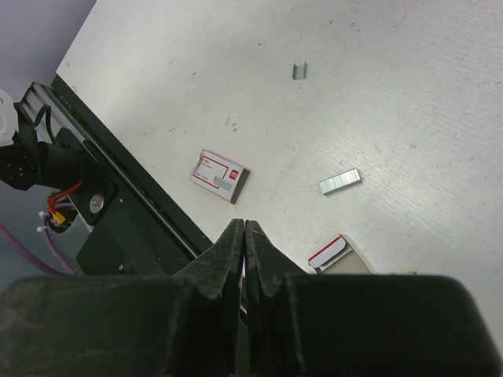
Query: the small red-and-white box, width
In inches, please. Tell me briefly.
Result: For the small red-and-white box, the width is 1.6 inches.
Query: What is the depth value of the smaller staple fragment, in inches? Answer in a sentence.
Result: The picture puts the smaller staple fragment at a depth of 13.0 inches.
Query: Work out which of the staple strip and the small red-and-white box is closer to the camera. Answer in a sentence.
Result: Checking the staple strip against the small red-and-white box, the one with less depth is the staple strip.
